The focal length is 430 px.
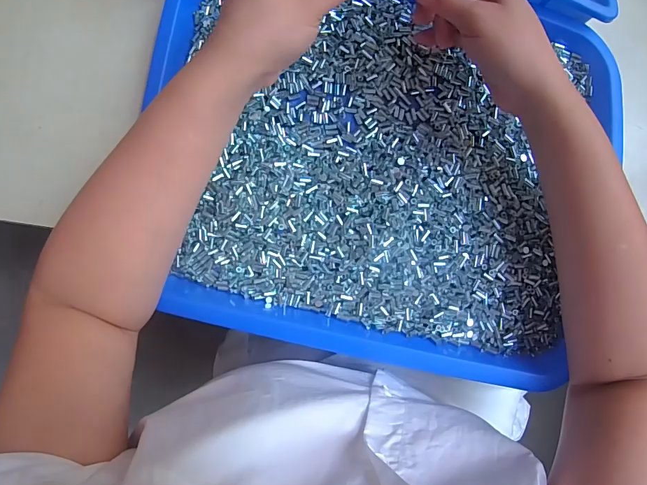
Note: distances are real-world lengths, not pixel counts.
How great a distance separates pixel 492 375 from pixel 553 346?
0.062 meters

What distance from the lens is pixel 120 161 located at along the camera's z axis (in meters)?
0.246

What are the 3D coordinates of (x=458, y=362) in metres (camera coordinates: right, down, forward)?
(0.106, 0.087, 0.311)

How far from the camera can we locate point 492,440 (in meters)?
0.252

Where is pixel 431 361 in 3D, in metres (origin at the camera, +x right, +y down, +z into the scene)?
(0.085, 0.087, 0.311)

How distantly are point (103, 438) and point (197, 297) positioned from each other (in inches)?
6.03

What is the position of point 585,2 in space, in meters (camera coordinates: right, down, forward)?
(0.245, -0.211, 0.286)

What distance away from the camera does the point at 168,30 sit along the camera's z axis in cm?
30.4

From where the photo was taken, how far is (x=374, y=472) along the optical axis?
0.208 metres

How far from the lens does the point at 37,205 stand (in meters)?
0.352

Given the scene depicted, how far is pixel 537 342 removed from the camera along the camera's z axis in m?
0.316

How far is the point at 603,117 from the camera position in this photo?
295mm

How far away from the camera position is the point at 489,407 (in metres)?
0.422

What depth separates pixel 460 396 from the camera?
40.4 centimetres
